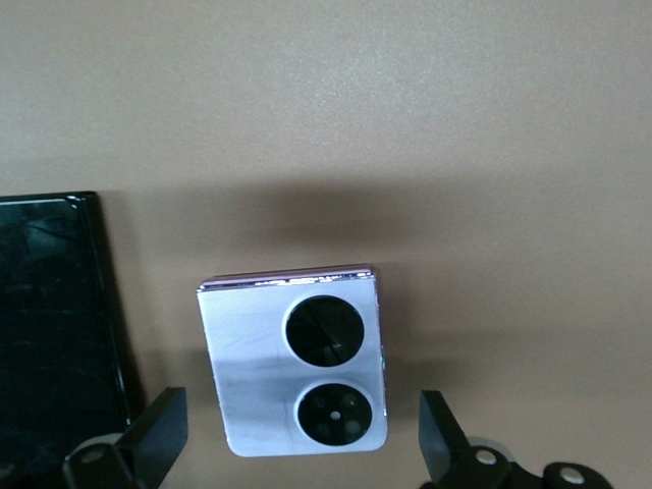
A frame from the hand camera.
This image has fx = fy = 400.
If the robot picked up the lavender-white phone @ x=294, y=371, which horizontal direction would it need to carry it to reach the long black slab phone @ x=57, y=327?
left
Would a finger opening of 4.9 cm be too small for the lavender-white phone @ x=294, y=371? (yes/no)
yes
